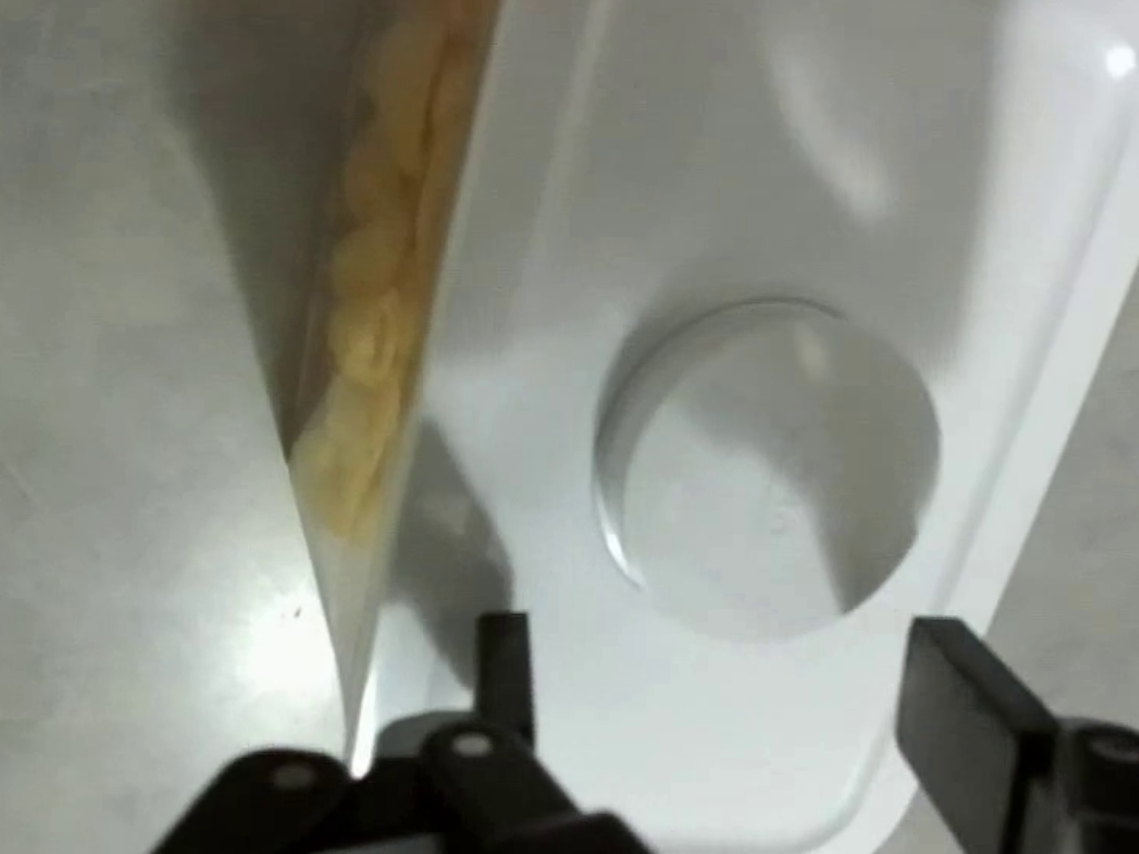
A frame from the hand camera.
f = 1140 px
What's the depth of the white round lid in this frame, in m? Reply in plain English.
Depth: 0.160 m.

